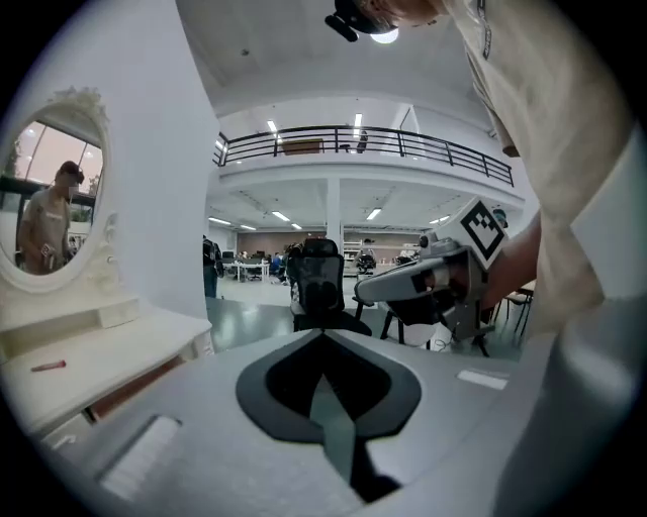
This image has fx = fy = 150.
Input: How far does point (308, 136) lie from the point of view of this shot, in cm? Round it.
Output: 290 cm
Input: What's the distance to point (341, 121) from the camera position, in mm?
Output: 3852 mm
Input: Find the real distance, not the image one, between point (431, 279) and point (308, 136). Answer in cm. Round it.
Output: 389 cm
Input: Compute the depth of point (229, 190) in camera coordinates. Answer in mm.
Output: 2958 mm
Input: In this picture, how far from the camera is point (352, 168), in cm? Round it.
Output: 261 cm
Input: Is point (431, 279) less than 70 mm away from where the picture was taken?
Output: no
